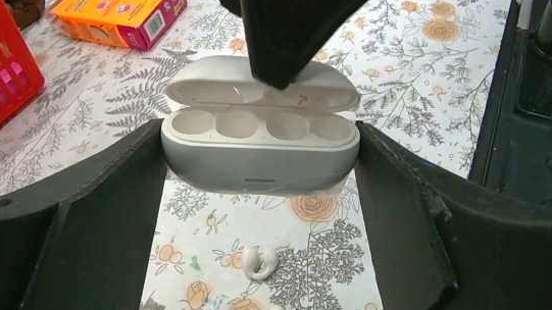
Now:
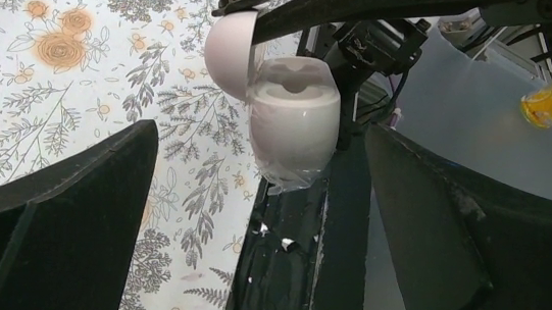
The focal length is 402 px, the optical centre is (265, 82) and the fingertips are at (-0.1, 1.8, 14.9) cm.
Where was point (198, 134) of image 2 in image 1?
[387, 127]
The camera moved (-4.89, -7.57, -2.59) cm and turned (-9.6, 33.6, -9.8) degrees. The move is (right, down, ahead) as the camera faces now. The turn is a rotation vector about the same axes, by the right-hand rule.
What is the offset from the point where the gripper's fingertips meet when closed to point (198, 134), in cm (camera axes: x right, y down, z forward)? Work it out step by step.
Same point in image 1: (387, 127)
Lens distortion: small
Without the rotation = (387, 127) rotated by (9.6, -33.6, 9.8) degrees = (141, 57)
Parallax in y = 57 − 134 = -77 px
Pixels from centre = 57 − 82 = -25 px
Depth = (focal length × move down − pixels from centre × move ahead) / parallax = (402 × (-7.57) − (-25) × (-2.59)) / (-77) = (-3043.14 − 64.75) / (-77) = -3107.89 / (-77) = 40.4 cm
Right of the camera = (x − centre x) × depth / focal length = (198 − 265) × 40.4 / 402 = -6.7 cm
Down from the camera = (y − centre y) × depth / focal length = (134 − 82) × 40.4 / 402 = 5.2 cm
Offset = (right, down, depth) − fingertips = (-6.7, 5.2, 40.4) − (-0.1, 1.8, 14.9) = (-6.6, 3.4, 25.5) cm
Would the fingertips close on that exact spot? no
